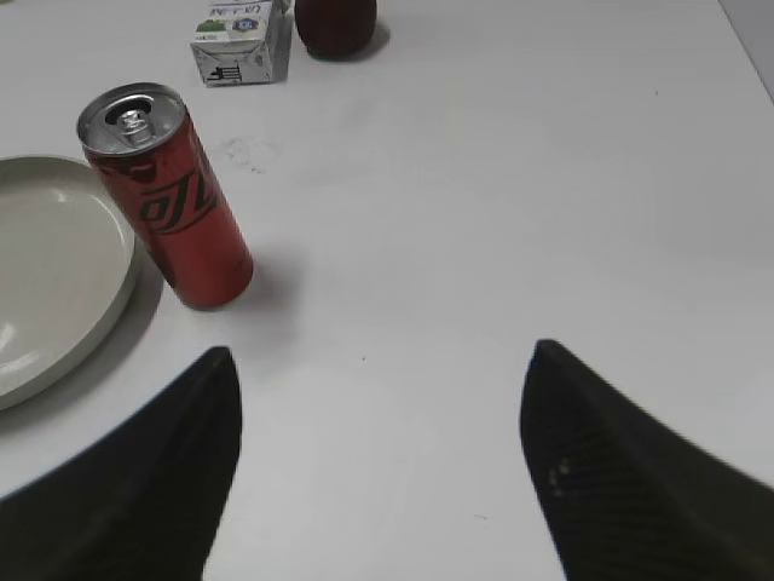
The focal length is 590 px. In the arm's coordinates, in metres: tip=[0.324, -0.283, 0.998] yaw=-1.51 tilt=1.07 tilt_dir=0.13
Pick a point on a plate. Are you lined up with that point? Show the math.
Plate: at (116, 249)
Going straight down, the gripper lands at: (429, 578)
Error right in the image ~ -0.205 m
Error up in the image ~ 0.209 m
Image right, in the arm's axes = (cos(yaw), sin(yaw)) = (cos(-1.51), sin(-1.51)) = (0.061, -0.998)
Image up, in the arm's axes = (-sin(yaw), cos(yaw)) = (0.998, 0.061)
Move = error right * image right + error up * image up = -0.205 * (0.061, -0.998) + 0.209 * (0.998, 0.061) = (0.196, 0.217) m
Target = tip + move = (0.324, -0.283) + (0.196, 0.217) = (0.520, -0.066) m
Length of the move = sqrt(0.196**2 + 0.217**2) = 0.292 m
Lined up (within 0.02 m)? 0.292 >= 0.02, so no
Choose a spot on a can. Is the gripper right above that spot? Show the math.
Can: at (169, 200)
Going straight down, the gripper lands at: (429, 578)
Error right in the image ~ -0.122 m
Error up in the image ~ 0.165 m
Image right, in the arm's axes = (cos(yaw), sin(yaw)) = (cos(-1.51), sin(-1.51)) = (0.061, -0.998)
Image up, in the arm's axes = (-sin(yaw), cos(yaw)) = (0.998, 0.061)
Move = error right * image right + error up * image up = -0.122 * (0.061, -0.998) + 0.165 * (0.998, 0.061) = (0.157, 0.132) m
Target = tip + move = (0.324, -0.283) + (0.157, 0.132) = (0.481, -0.151) m
Length of the move = sqrt(0.157**2 + 0.132**2) = 0.205 m
Lined up (within 0.02 m)? 0.205 >= 0.02, so no
